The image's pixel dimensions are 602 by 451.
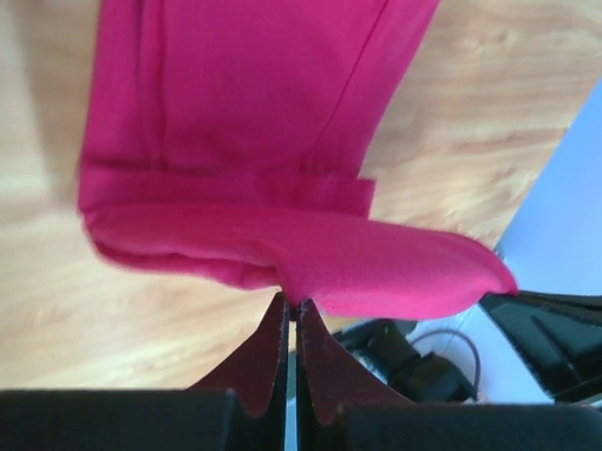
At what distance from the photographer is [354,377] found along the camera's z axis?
82 mm

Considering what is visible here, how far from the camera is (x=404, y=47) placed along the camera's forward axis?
33.1 cm

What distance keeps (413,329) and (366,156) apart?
0.417 m

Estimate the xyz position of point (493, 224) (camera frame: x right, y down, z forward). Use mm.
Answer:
(289, -1, 691)

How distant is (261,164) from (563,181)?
57.0 centimetres

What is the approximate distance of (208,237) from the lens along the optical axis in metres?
0.249

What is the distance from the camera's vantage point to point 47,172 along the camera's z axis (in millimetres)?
245

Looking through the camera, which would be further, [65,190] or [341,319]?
[341,319]

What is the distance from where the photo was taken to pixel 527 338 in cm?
31.3

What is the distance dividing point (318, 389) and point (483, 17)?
0.391 metres

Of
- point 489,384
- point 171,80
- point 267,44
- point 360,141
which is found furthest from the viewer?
point 489,384

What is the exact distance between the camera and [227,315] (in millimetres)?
426

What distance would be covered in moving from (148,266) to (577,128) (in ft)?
2.115

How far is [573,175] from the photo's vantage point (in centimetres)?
68.6

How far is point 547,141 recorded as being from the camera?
2.011 ft

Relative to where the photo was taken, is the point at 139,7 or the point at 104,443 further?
the point at 139,7

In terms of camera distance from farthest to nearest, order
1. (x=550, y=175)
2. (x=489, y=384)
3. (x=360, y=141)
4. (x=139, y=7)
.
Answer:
(x=489, y=384), (x=550, y=175), (x=360, y=141), (x=139, y=7)

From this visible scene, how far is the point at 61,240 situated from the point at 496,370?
32.66 inches

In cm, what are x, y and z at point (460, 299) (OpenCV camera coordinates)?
(10.0, 4.6, 28.9)

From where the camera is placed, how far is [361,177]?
416 millimetres

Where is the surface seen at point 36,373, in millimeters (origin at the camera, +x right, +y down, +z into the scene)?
(-194, 108, 329)

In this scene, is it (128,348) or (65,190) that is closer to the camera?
(65,190)

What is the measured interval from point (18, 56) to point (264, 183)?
0.542ft
